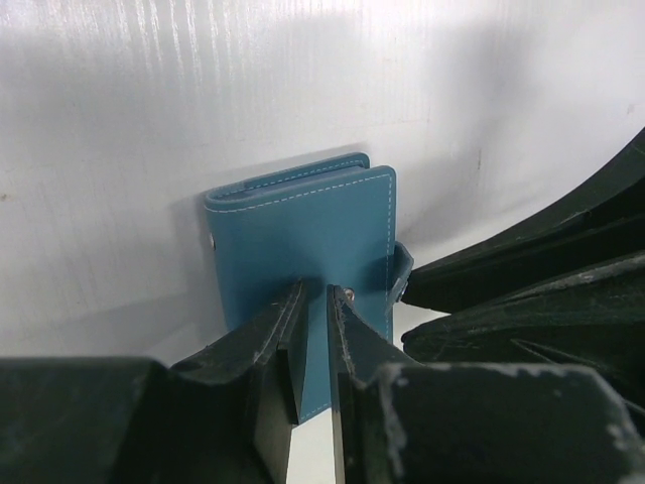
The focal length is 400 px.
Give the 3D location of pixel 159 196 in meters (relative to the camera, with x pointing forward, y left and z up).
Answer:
(0.126, 0.052, 0.016)

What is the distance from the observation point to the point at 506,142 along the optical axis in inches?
9.46

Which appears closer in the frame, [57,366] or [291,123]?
[57,366]

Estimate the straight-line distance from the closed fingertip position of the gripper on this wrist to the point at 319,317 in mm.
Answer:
20

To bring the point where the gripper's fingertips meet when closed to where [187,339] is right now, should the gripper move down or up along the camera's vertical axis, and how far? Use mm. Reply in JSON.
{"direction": "down", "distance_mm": 19}

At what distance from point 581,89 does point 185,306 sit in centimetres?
30.8

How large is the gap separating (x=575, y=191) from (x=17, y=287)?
0.20m

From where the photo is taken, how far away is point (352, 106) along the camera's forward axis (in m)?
0.16

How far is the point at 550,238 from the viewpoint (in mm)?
144

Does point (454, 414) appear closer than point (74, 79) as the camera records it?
Yes

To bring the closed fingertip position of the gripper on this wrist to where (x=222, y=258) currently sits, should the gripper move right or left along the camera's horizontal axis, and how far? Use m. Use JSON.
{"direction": "left", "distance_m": 0.030}

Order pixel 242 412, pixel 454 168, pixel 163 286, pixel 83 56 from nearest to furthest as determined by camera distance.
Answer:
1. pixel 242 412
2. pixel 83 56
3. pixel 163 286
4. pixel 454 168

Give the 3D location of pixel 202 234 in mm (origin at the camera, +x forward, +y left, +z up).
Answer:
(138, 42, 4)

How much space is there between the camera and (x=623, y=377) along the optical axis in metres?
0.13

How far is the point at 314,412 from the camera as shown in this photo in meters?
0.18

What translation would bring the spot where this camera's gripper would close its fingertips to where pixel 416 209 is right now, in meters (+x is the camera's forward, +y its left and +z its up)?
(0.057, -0.054, 0.036)

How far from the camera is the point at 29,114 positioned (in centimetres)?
10.0

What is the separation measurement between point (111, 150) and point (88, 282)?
41mm

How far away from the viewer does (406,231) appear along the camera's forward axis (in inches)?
8.16

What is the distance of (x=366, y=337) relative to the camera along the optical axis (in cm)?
9.1

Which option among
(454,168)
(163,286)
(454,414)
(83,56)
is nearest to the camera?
(454,414)

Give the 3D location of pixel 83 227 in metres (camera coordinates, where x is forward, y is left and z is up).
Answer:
(0.115, 0.070, 0.006)

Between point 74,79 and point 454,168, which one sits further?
point 454,168

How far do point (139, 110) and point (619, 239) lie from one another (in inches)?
6.55

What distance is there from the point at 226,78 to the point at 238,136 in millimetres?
19

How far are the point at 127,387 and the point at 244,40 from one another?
0.12m

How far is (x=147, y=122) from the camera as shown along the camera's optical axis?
117 mm
